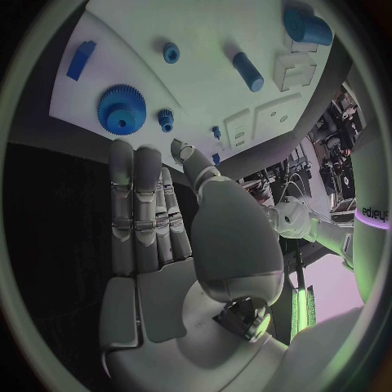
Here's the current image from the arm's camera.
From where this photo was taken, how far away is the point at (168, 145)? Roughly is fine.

0.21 meters

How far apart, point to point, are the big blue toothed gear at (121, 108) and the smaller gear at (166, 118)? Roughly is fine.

0.06 meters

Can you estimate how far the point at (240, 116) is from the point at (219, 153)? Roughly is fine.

0.13 meters

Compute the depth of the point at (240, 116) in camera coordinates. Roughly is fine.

0.17 meters

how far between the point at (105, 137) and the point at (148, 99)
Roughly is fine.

0.09 meters

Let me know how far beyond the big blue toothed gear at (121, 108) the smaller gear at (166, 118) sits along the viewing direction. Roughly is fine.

0.04 meters

